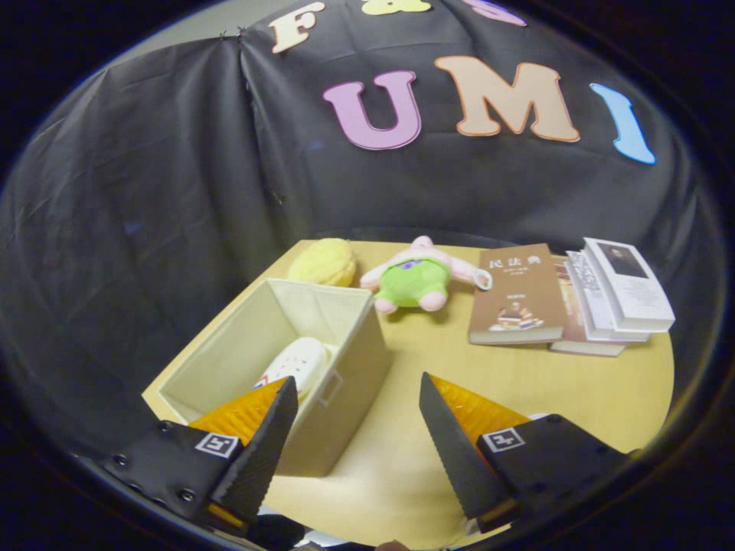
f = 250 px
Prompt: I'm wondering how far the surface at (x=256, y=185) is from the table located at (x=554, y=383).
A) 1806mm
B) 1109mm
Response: B

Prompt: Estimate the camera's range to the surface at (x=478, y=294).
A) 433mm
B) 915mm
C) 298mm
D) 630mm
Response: A

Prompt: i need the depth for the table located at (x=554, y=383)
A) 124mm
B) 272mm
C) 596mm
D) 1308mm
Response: B

